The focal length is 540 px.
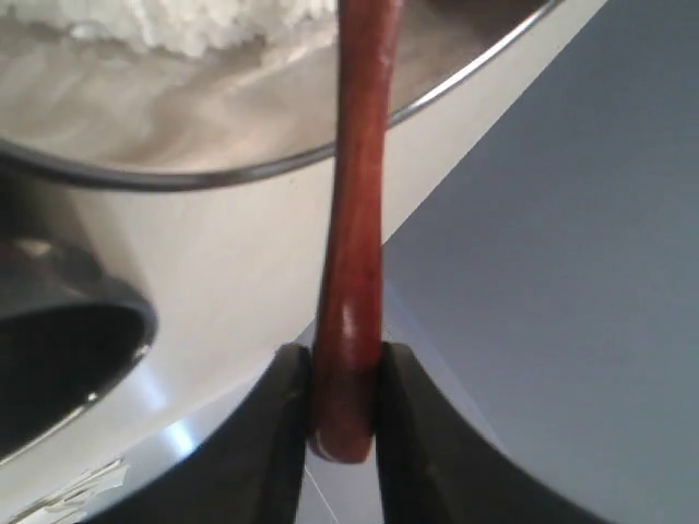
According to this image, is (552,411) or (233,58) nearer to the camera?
(233,58)

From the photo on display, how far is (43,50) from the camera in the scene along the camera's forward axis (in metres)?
0.132

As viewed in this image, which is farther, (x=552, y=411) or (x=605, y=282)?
(x=552, y=411)

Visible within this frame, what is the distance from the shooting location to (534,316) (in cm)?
77.6

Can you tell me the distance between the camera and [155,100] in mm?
171

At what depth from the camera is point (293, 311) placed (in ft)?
1.793

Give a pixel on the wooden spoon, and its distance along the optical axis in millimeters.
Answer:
[357,209], 96 millimeters

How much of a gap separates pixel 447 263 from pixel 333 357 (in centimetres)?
77.5

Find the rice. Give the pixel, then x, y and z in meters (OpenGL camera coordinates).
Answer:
(187, 26), at (-0.046, 0.060, -0.154)

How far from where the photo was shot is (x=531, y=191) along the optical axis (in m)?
0.709

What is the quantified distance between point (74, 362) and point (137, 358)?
0.051 feet

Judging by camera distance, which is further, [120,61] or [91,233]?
[91,233]

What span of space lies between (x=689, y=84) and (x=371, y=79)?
22.78 inches

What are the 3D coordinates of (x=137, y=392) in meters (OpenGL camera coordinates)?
(-0.170, -0.123, -0.438)

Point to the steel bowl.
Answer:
(218, 120)

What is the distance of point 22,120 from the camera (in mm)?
145

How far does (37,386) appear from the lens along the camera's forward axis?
0.357ft

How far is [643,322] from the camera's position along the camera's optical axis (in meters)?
0.662

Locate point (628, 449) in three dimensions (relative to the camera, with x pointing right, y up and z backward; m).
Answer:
(0.380, -0.284, -0.737)

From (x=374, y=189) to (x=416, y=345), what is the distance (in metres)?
0.901
